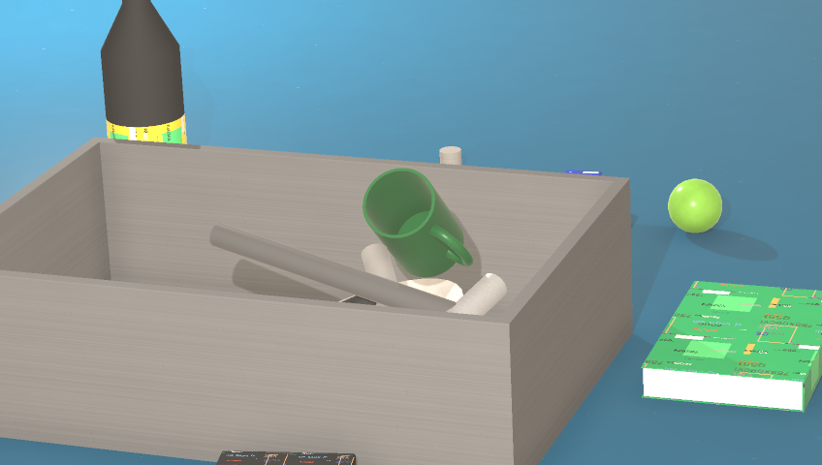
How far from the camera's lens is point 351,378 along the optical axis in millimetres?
2623

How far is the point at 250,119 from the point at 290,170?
67.7 centimetres

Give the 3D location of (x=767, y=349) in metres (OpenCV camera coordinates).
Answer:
(0.351, 0.115, 2.821)

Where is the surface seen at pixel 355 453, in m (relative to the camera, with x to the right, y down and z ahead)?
(-0.052, 0.205, 2.649)

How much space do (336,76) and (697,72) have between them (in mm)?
481

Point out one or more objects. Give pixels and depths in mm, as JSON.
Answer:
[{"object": "hammer", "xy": [354, 277], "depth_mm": 2732}, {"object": "ball", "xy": [695, 205], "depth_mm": 3190}]

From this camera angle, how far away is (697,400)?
2789 millimetres

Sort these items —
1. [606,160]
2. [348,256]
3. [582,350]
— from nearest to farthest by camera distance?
1. [582,350]
2. [348,256]
3. [606,160]

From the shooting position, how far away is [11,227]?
2903 mm

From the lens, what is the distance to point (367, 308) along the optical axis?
259.7cm

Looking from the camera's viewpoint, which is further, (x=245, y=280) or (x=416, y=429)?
(x=245, y=280)

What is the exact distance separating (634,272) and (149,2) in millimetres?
610

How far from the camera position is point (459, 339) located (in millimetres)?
2571

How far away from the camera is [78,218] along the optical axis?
3.047 metres

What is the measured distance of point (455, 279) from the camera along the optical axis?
2992 mm

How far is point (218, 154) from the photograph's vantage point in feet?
9.963

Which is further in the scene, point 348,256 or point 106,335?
point 348,256

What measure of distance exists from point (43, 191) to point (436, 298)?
1.658 ft
